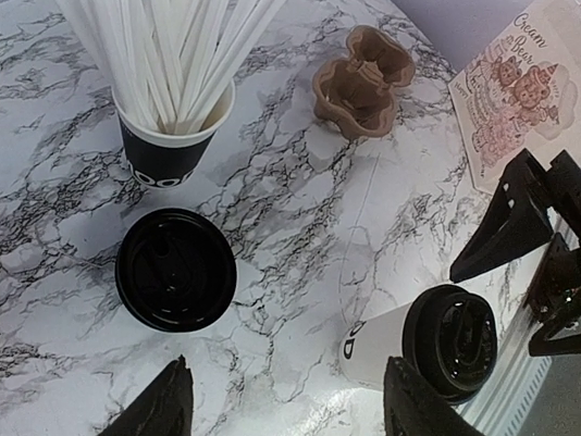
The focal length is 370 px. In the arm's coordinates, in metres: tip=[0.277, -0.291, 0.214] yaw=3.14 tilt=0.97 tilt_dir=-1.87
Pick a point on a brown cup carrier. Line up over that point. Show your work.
Brown cup carrier: at (354, 87)
Going straight down, the gripper lands at: (187, 367)
Gap right in the image ≈ 0.169 m
Gap up in the image ≈ 0.318 m
Image right, in the arm's axes = (cos(yaw), sin(yaw)) = (cos(3.14), sin(3.14)) = (-1.000, 0.002)
Image up, in the arm's axes = (-sin(yaw), cos(yaw)) = (-0.002, -1.000)
Move = gap right × image right + gap up × image up = 0.169 × (-1.000, 0.002) + 0.318 × (-0.002, -1.000) = (-0.170, -0.318) m
Goal = tip + move = (0.277, -0.291) + (-0.170, -0.318) = (0.107, -0.609) m
Distance to move = √((-0.170)² + (-0.318)²) = 0.361 m
Lined up before the move (within 0.02 m)? 0.361 ≥ 0.02, so no
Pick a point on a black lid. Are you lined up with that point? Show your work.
Black lid: at (174, 266)
Going straight down, the gripper lands at: (187, 367)
Gap right in the image ≈ -0.019 m
Gap up in the image ≈ 0.074 m
Image right, in the arm's axes = (cos(yaw), sin(yaw)) = (cos(3.14), sin(3.14)) = (-1.000, 0.002)
Image up, in the arm's axes = (-sin(yaw), cos(yaw)) = (-0.002, -1.000)
Move = gap right × image right + gap up × image up = -0.019 × (-1.000, 0.002) + 0.074 × (-0.002, -1.000) = (0.019, -0.074) m
Goal = tip + move = (0.277, -0.291) + (0.019, -0.074) = (0.296, -0.365) m
Distance to move = √(0.019² + (-0.074)²) = 0.076 m
Lined up (within 0.02 m)? 0.076 ≥ 0.02, so no
